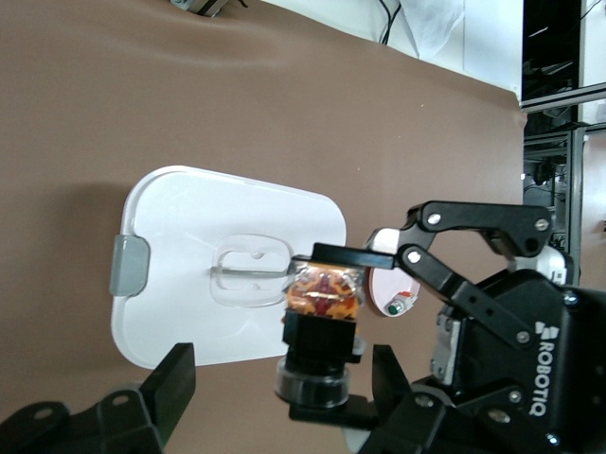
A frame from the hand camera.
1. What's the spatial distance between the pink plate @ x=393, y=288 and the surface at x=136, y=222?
approximately 643 mm
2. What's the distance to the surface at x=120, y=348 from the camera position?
approximately 402 mm
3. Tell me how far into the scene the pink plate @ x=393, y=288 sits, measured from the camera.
approximately 883 mm
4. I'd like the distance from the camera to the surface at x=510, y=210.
approximately 124 mm
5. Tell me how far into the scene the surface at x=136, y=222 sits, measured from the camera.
approximately 398 mm
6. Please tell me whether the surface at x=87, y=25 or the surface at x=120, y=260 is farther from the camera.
the surface at x=87, y=25
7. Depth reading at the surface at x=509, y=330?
approximately 118 mm
